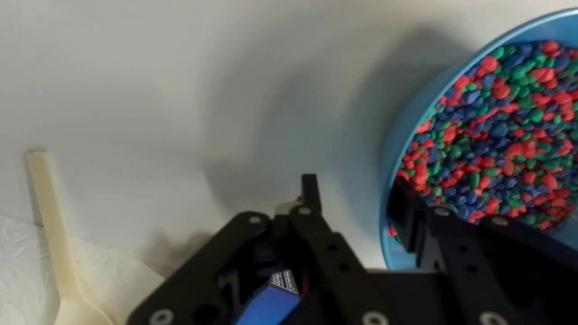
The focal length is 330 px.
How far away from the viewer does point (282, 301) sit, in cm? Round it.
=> 20 cm
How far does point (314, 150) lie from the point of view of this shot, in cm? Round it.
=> 21 cm
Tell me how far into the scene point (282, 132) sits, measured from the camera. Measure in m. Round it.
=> 0.20 m
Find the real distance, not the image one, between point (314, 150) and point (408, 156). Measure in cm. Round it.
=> 6 cm
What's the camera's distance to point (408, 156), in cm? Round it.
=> 19 cm
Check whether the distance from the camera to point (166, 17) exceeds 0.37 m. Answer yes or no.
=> no
